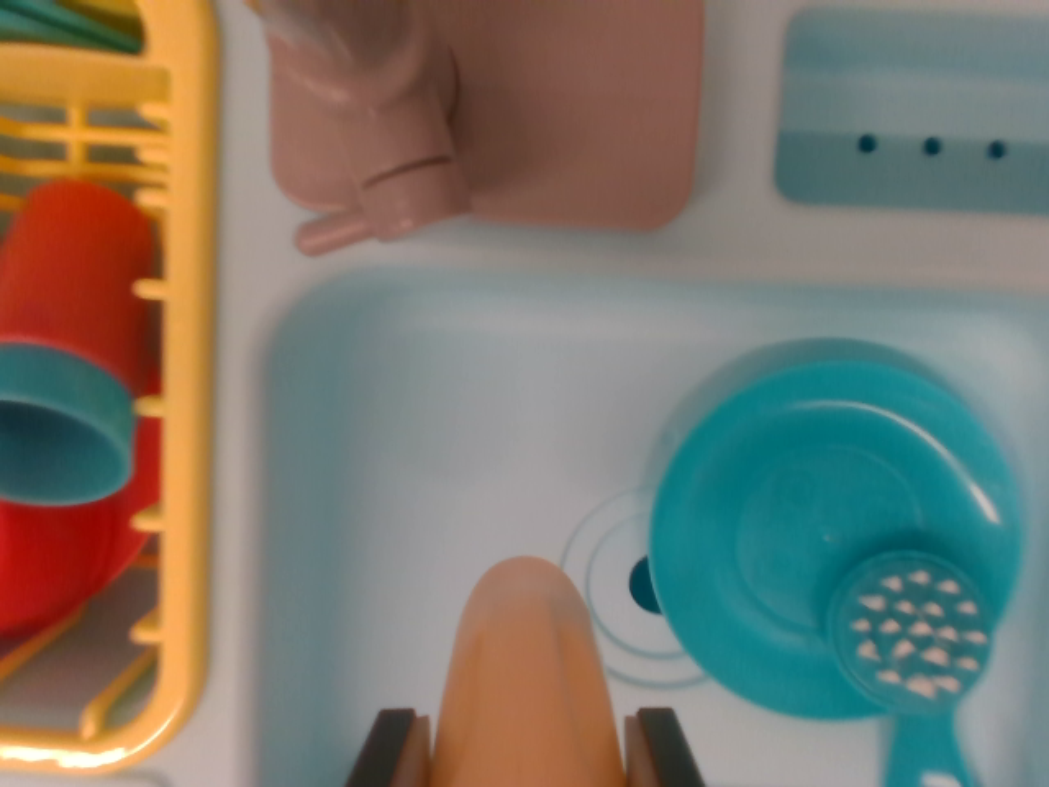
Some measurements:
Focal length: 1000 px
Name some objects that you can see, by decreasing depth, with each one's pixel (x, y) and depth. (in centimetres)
1. teal plastic bowl: [807, 474]; 27.4 cm
2. teal scrub brush: [910, 632]; 25.5 cm
3. yellow dish rack: [143, 127]; 25.5 cm
4. red cup: [53, 559]; 24.7 cm
5. red cup: [71, 259]; 22.5 cm
6. brown toy faucet: [366, 90]; 15.5 cm

